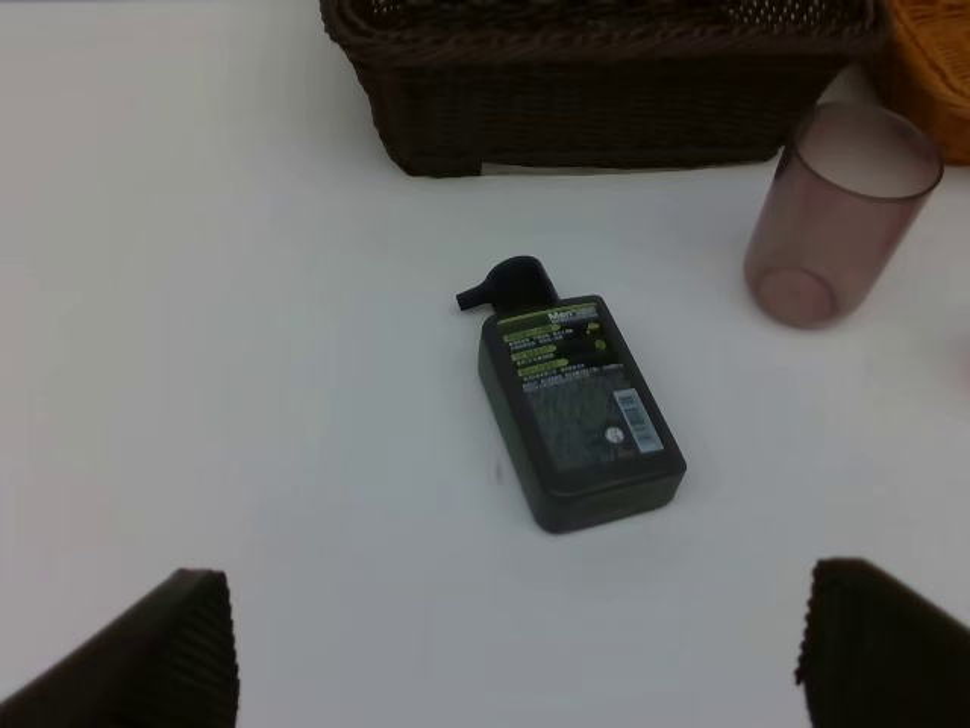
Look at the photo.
Query: Hauling the pink cup over to the dark green flask, which side of the pink cup is the trailing side, left or right?
Result: right
Query: If the pink cup were spun around to face directly toward the dark green flask, which side of the picture would it be facing, right or left?
Result: left
